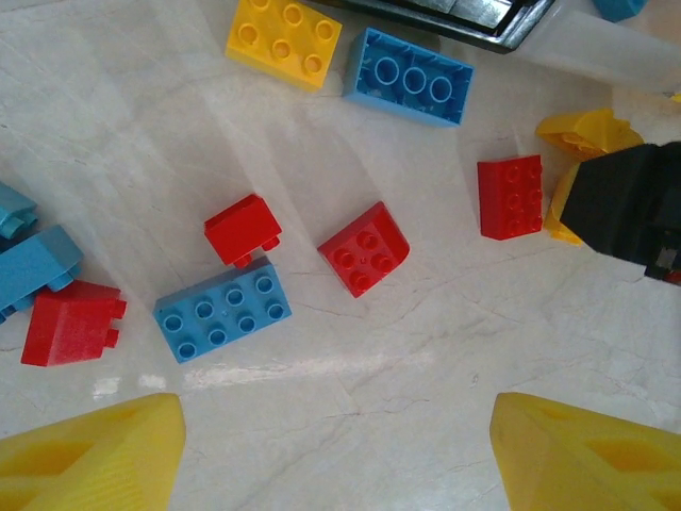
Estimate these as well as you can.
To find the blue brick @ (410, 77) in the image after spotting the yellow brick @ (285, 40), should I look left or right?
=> Right
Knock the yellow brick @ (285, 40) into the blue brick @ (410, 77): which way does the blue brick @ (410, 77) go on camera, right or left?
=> Right
